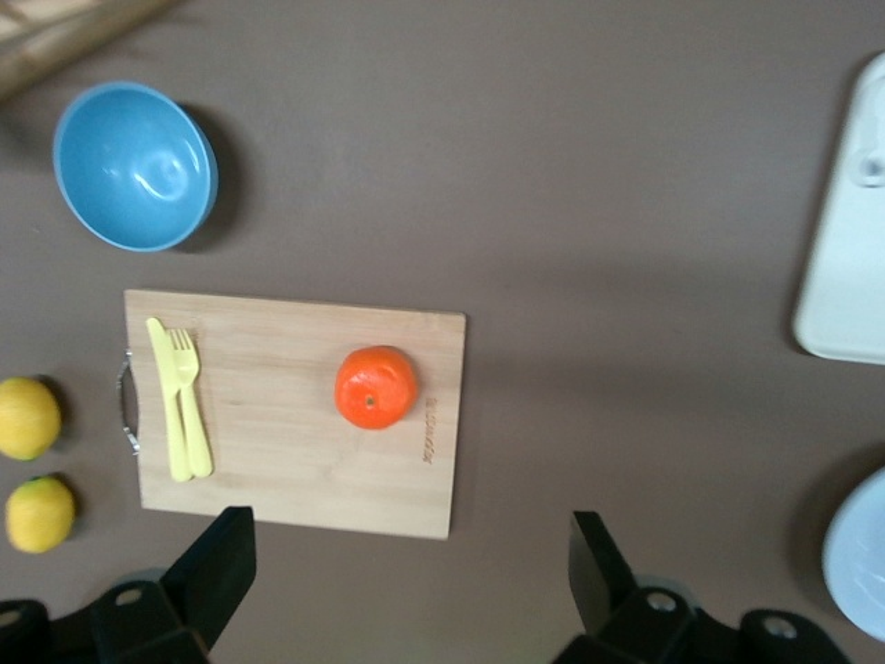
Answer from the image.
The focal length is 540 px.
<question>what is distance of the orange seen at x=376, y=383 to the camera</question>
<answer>46.8 cm</answer>
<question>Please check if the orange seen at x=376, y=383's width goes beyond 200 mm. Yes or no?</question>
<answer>no</answer>
